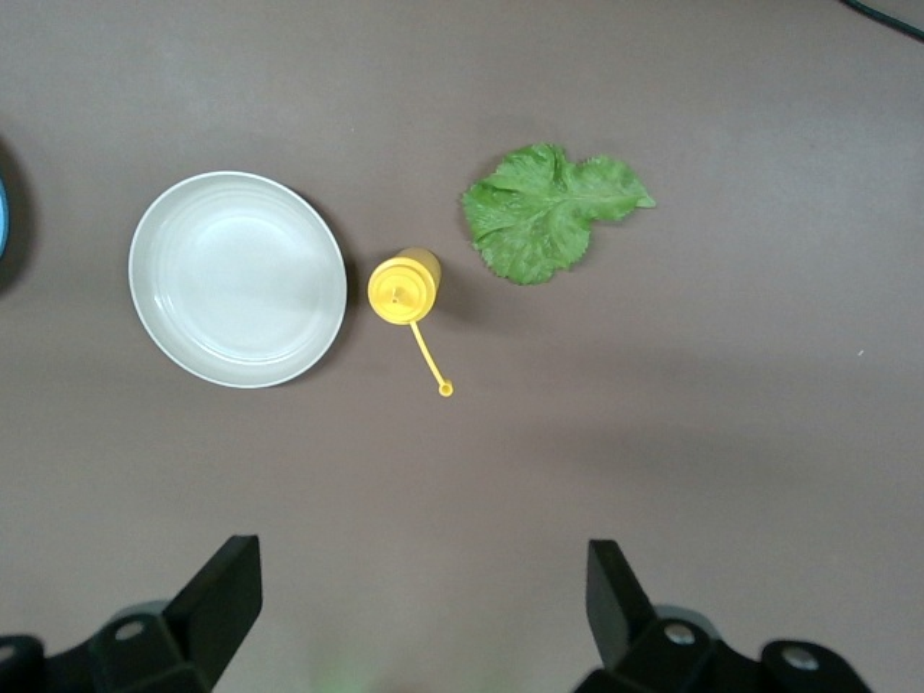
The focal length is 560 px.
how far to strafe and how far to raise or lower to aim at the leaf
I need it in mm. Depth aside, aligning with the leaf needs a move of 73 millimetres right and 142 millimetres up.
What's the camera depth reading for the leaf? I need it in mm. The leaf appears at a camera distance of 507 millimetres.
